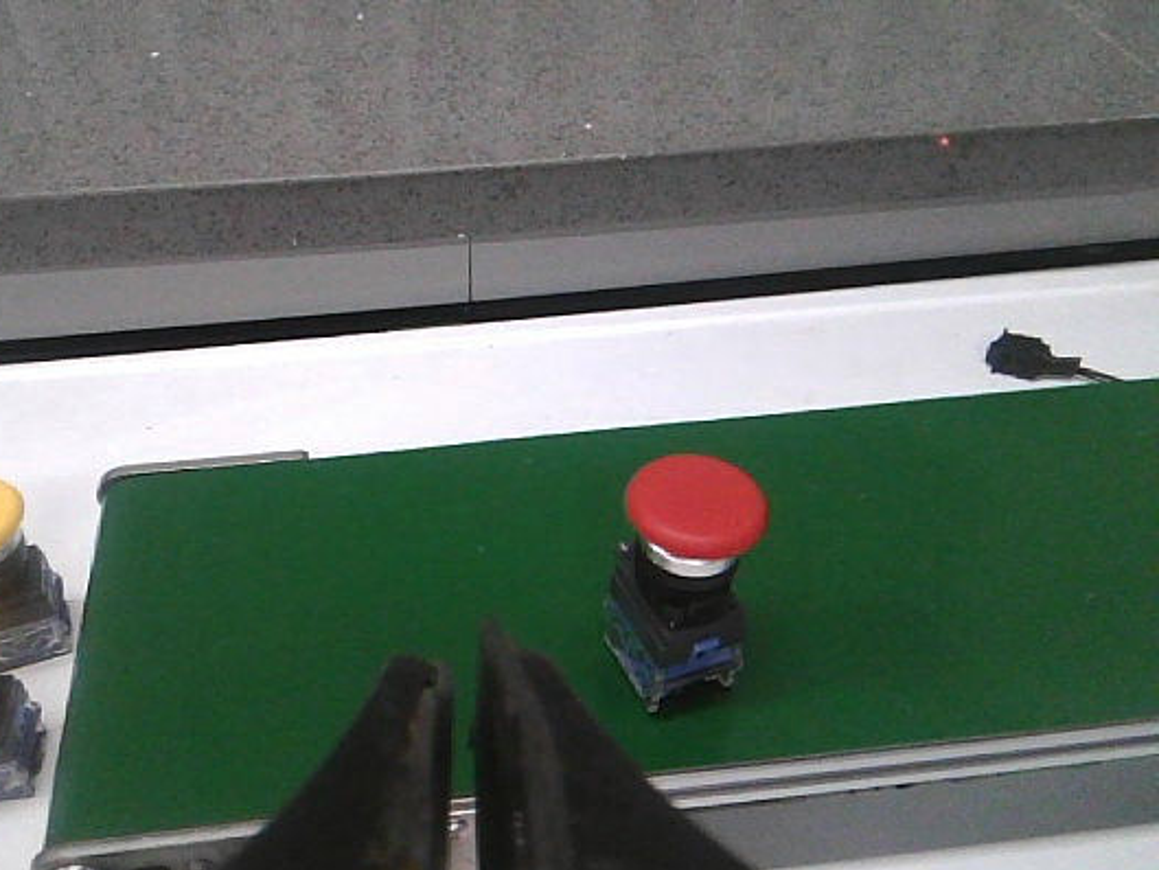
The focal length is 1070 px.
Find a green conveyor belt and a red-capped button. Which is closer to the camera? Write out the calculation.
Green conveyor belt: pixel (947, 581), depth ~ 36.7 cm
Red-capped button: pixel (693, 505), depth ~ 29.8 cm
Compare the depths: 29.8 < 36.7
Closer to the camera: red-capped button
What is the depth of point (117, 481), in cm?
41.3
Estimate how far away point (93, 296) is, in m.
0.56
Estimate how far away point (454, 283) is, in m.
0.58
